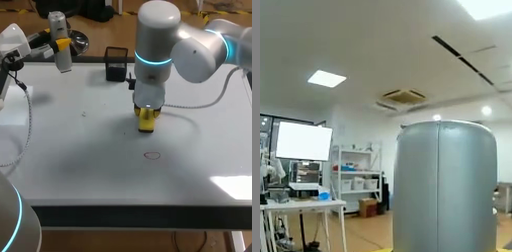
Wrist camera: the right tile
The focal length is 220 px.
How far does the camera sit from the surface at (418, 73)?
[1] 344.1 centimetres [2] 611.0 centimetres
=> 1
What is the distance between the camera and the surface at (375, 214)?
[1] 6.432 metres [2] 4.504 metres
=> 2
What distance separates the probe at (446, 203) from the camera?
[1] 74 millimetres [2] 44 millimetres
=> 1
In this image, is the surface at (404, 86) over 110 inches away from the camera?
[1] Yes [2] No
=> 1
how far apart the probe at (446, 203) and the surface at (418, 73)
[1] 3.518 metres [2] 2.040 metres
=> 1
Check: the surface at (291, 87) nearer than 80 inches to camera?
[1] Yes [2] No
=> 2
